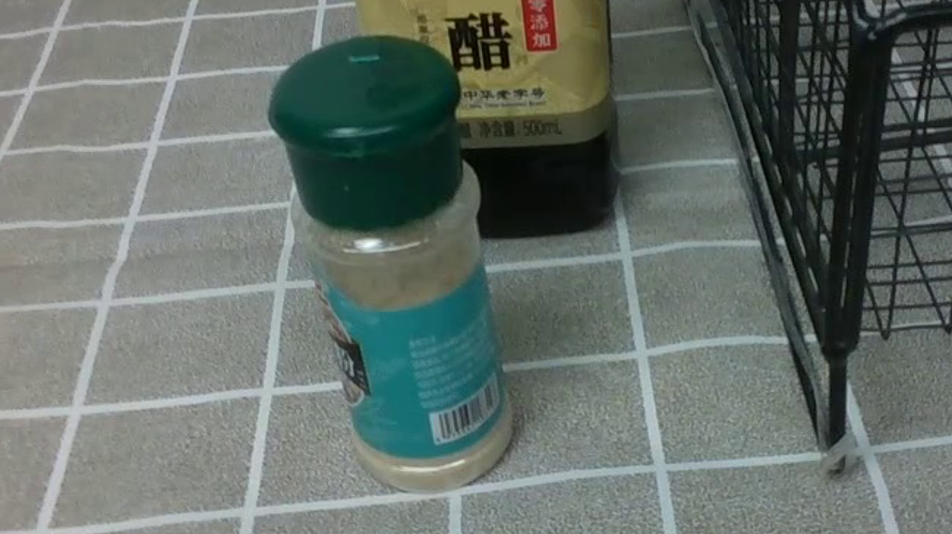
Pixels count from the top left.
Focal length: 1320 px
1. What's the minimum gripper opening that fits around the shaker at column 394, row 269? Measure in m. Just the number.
0.034
